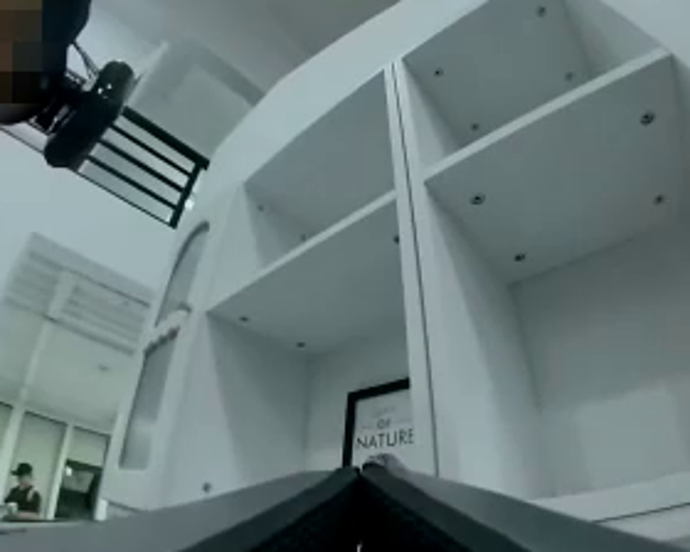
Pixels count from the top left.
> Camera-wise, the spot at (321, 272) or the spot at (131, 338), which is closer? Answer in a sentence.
Between the spot at (321, 272) and the spot at (131, 338), the one that comes first in depth is the spot at (321, 272).
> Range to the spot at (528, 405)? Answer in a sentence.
The distance between the lens and the spot at (528, 405) is 37.3 cm.
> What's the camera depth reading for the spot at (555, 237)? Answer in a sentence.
The distance between the lens and the spot at (555, 237) is 40.9 cm.
